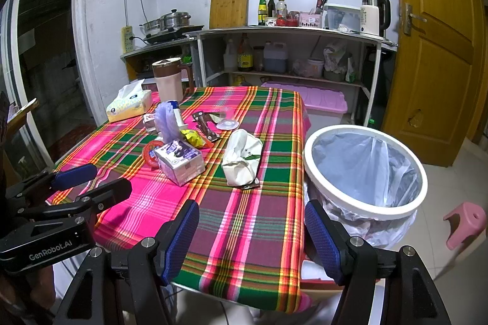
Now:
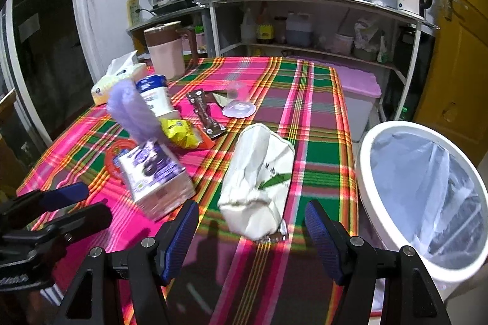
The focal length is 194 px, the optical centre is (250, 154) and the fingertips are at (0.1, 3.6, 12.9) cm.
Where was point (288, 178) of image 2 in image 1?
[258, 157]
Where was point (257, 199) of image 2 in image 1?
[241, 161]
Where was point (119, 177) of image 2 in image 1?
[152, 164]
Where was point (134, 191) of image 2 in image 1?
[172, 164]
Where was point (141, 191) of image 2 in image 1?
[176, 164]
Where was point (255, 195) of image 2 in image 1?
[240, 159]
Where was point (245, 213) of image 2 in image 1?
[235, 169]
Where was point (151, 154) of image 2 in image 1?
[178, 147]
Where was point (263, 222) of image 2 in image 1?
[245, 176]
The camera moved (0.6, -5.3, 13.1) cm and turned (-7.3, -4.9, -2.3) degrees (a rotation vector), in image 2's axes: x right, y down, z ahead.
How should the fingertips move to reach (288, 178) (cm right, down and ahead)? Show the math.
In image 1: (258, 157)
Lens distortion: small
With the camera's turn undone = (258, 157) rotated by (7.3, 4.9, 2.3) degrees = (275, 133)
Shift in y = 133 - 178 = -45 px
Pixels from centre = 133 - 154 = -21 px
Depth = (focal length * move down - pixels from centre * move ahead) / shift = (194 * (-5.3) - (-21) * 13.1) / (-45) = (-1028.2 - (-275.1)) / (-45) = -753.1 / (-45) = 16.7 cm
Right of the camera = (x - centre x) * depth / focal length = (288 - 250) * 16.7 / 194 = 3.3 cm
Down from the camera = (y - centre y) * depth / focal length = (178 - 154) * 16.7 / 194 = 2.1 cm
From the fingertips = (right, down, depth) - fingertips = (3.3, 2.1, 16.7) - (0.1, 3.6, 12.9) = (3.2, -1.5, 3.8) cm
Between the fingers? no
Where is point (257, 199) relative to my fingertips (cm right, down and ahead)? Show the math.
In image 1: (241, 161)
Lens distortion: small
With the camera's turn undone = (241, 161) rotated by (7.3, 4.9, 2.3) degrees = (258, 136)
Shift in y = 136 - 199 = -63 px
Pixels from centre = 136 - 154 = -18 px
Depth = (focal length * move down - pixels from centre * move ahead) / shift = (194 * (-5.3) - (-18) * 13.1) / (-63) = (-1028.2 - (-235.8)) / (-63) = -792.4 / (-63) = 12.6 cm
Right of the camera = (x - centre x) * depth / focal length = (257 - 250) * 12.6 / 194 = 0.5 cm
Down from the camera = (y - centre y) * depth / focal length = (199 - 154) * 12.6 / 194 = 2.9 cm
From the fingertips = (right, down, depth) - fingertips = (0.5, 2.9, 12.6) - (0.1, 3.6, 12.9) = (0.4, -0.7, -0.3) cm
Between the fingers? yes
